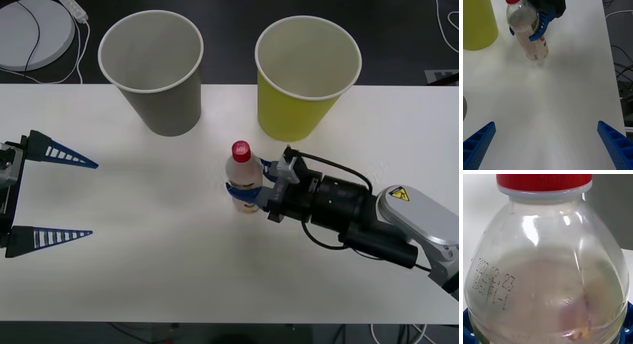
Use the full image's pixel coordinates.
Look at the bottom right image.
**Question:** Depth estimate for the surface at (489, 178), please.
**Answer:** Looks like 63.9 cm.

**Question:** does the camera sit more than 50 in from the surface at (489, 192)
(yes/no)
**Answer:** No.

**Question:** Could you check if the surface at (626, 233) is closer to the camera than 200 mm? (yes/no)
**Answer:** No.

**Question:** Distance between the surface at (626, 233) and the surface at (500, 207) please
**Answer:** roughly 29.9 cm

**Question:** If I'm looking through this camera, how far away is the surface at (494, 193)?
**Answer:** I'd estimate 56.0 cm.

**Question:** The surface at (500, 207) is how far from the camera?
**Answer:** Approximately 50.5 cm.

